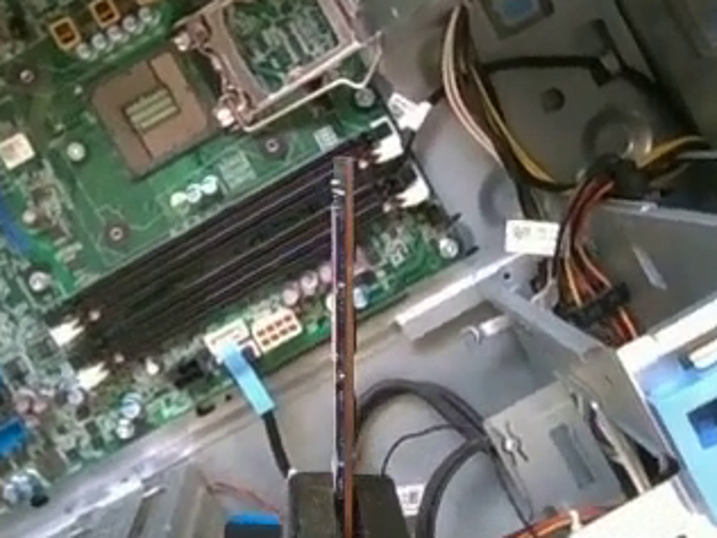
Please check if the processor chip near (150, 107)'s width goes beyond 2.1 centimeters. Yes
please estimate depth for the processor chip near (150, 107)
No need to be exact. Approximately 37 centimeters
